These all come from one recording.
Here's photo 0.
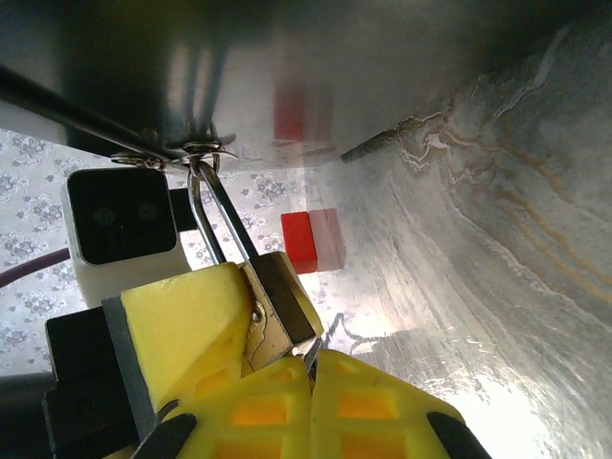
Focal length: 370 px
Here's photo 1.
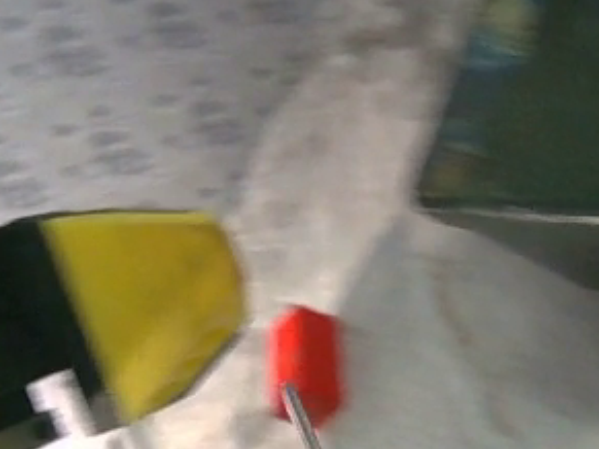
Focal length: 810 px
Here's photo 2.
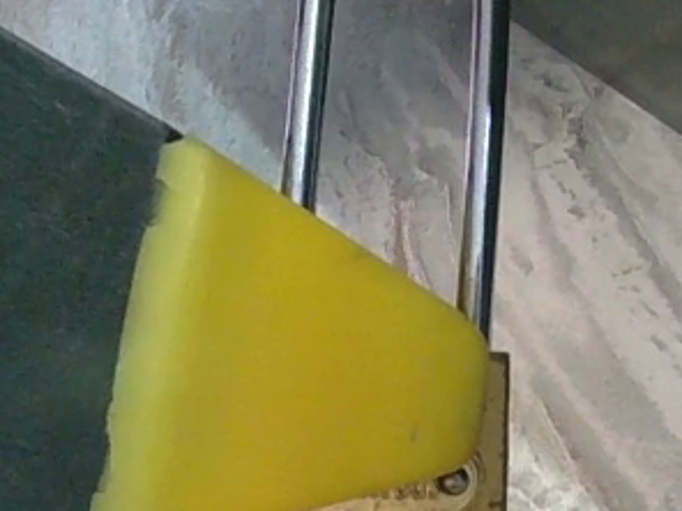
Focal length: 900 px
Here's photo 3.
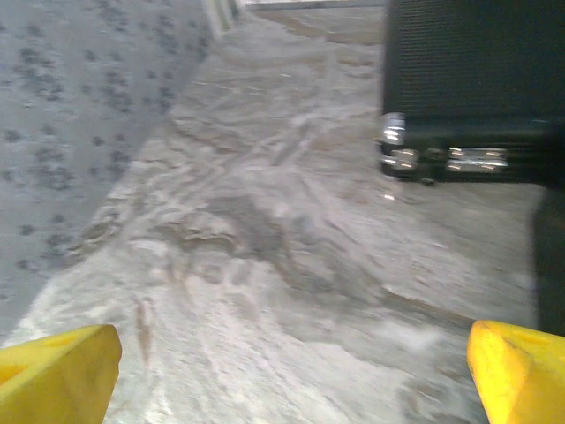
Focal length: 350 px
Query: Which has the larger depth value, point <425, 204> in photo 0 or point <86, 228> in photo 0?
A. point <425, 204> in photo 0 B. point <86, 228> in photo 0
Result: B.
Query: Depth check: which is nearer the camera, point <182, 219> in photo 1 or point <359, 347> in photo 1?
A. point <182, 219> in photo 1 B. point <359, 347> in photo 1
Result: A.
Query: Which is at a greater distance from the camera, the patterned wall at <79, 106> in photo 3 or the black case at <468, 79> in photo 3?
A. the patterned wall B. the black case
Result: A.
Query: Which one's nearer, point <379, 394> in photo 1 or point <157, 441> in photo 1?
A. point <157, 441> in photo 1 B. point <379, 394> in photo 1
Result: B.
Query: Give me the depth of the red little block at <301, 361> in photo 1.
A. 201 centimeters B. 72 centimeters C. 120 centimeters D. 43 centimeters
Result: D.
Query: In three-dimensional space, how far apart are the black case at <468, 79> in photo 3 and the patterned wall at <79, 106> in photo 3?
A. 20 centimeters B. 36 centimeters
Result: B.
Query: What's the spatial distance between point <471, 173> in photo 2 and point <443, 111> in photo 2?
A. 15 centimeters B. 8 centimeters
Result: B.
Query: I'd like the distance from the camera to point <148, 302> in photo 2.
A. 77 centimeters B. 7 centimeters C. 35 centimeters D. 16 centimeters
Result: B.
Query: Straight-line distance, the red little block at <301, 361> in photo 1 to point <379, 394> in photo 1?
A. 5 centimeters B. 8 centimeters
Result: A.
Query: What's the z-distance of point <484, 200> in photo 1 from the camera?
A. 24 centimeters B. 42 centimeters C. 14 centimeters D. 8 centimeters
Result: A.
